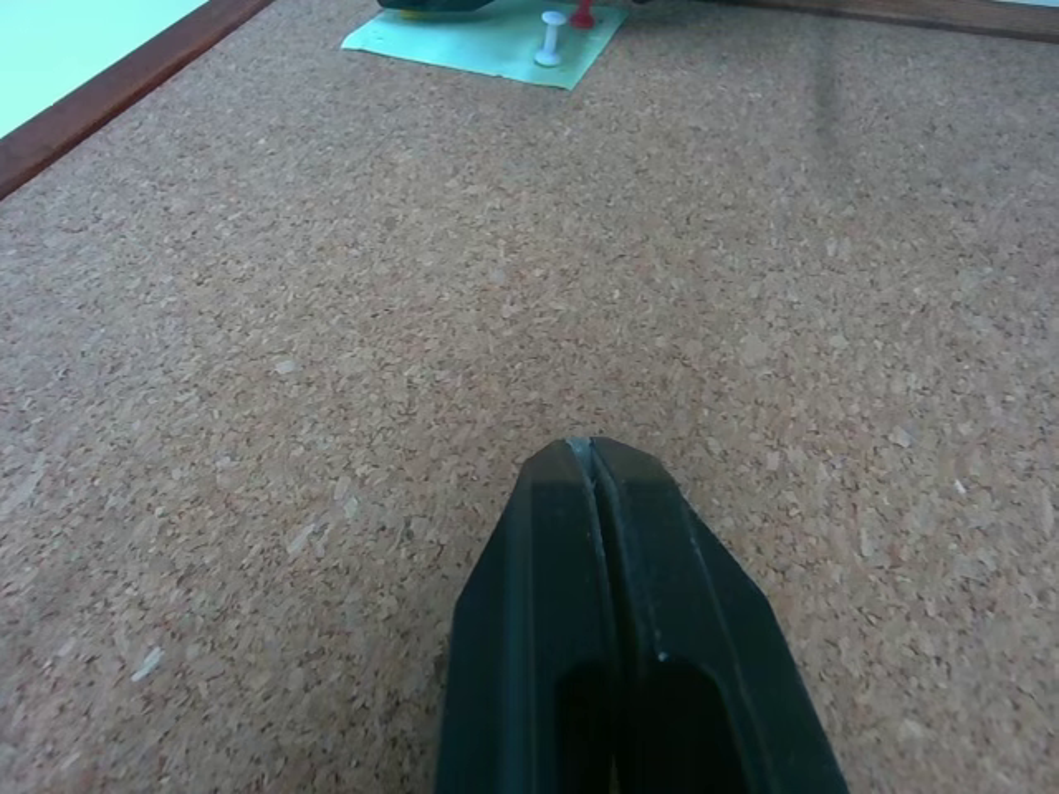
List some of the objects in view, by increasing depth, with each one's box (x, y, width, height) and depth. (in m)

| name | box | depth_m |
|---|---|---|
| white push pin | [534, 10, 34, 58] | 0.186 |
| green paper note | [343, 0, 284, 89] | 0.196 |

